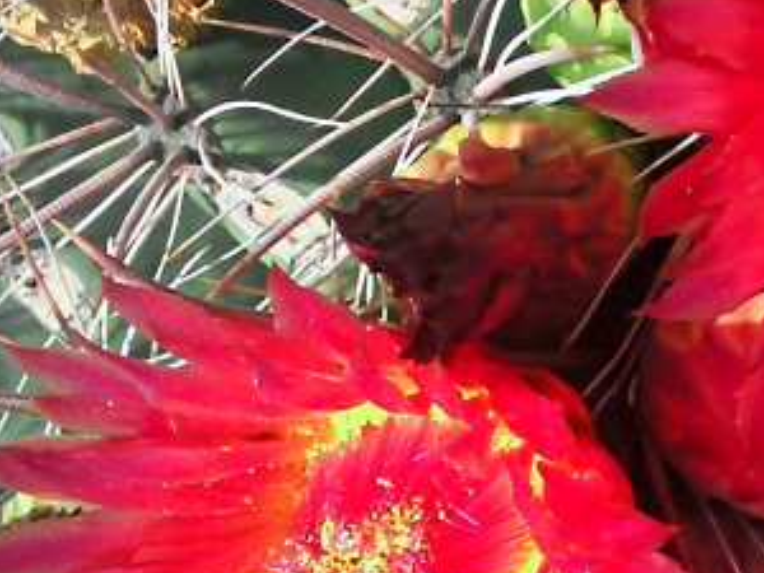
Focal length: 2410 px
Distance (the flower center at (x=408, y=548), the brown dried bud at (x=502, y=230)): 0.9 in
Distance (the spot at (x=253, y=118), the spot at (x=174, y=467)): 2.0 in
Distance (the spot at (x=261, y=444), the spot at (x=347, y=548)): 0.4 in
